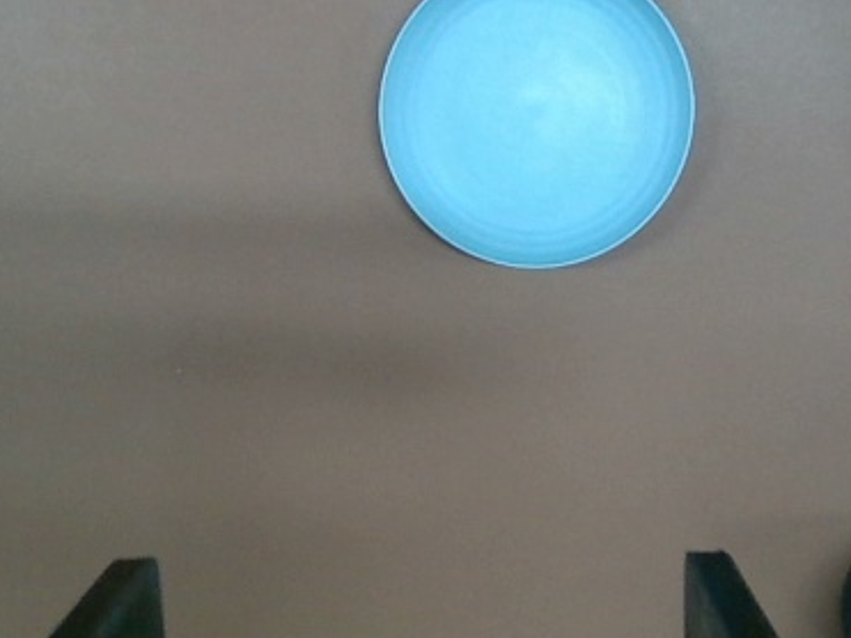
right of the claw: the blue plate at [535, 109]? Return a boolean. True
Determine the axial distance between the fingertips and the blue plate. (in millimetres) 435 mm
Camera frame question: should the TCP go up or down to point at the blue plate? Up
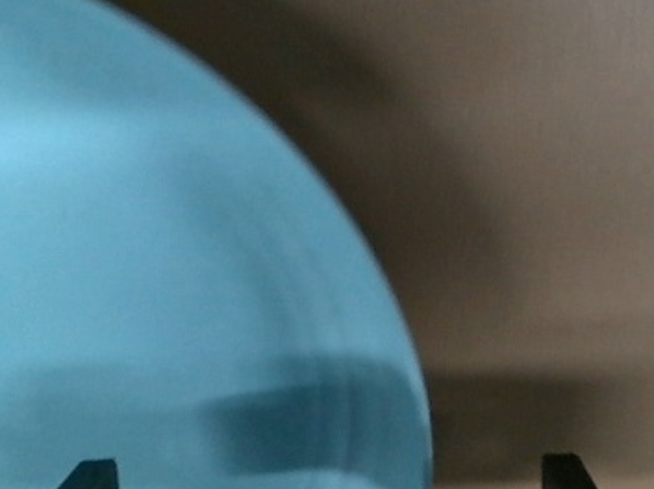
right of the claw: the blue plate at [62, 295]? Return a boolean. False
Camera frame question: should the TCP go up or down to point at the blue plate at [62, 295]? Up
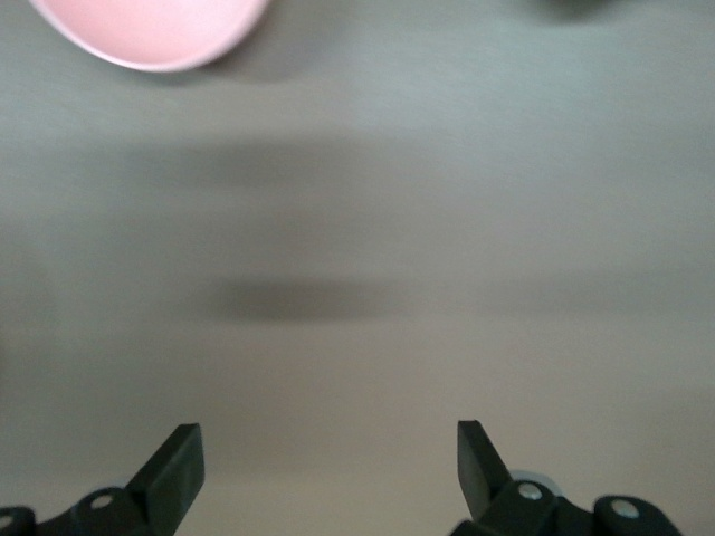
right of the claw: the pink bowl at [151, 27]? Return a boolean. False
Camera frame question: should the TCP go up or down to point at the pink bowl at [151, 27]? Up
